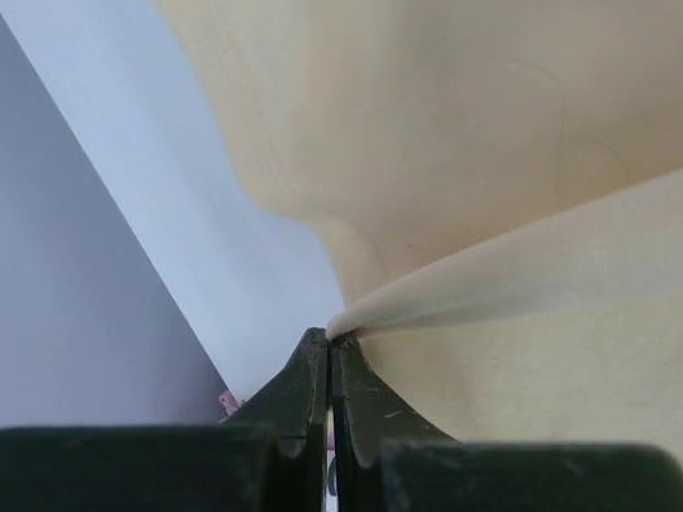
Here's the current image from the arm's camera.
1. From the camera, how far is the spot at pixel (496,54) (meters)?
about 0.134 meters
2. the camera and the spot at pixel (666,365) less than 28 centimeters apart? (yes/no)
yes
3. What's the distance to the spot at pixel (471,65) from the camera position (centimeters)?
about 13.9 centimeters
